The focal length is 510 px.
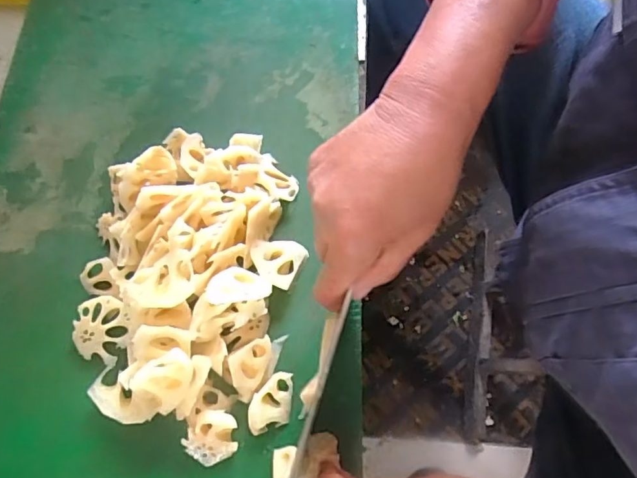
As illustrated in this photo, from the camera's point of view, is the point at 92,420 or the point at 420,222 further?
the point at 92,420

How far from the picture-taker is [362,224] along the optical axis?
0.282 metres

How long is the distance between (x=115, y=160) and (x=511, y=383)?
63.6 centimetres

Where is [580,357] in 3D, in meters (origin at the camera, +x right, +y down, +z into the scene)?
(0.126, 0.056, 0.262)

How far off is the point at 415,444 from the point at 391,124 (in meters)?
0.591

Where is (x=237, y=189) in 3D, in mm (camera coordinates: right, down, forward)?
(-63, -39, 396)

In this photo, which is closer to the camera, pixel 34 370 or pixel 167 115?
pixel 34 370

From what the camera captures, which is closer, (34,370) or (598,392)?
(598,392)

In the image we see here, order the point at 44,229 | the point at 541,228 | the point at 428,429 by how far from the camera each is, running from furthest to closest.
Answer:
the point at 428,429 → the point at 44,229 → the point at 541,228

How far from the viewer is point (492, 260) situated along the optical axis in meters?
0.832

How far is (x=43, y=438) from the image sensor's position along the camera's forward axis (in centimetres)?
35.7

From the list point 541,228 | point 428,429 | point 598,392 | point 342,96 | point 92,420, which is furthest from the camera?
point 428,429

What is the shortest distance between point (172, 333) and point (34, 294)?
0.416 ft

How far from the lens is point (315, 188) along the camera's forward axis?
0.301 m

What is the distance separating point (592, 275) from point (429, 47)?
5.76 inches

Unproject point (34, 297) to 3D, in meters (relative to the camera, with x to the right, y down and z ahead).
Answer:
(-0.216, 0.045, 0.385)

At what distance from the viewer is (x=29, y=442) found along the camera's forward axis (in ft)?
1.168

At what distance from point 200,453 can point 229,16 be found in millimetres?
370

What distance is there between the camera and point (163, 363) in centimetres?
33.6

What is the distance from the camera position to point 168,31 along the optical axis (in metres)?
0.458

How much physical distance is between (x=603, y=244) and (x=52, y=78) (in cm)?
44.3

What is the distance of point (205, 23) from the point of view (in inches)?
18.20

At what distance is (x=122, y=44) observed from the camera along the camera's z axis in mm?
455
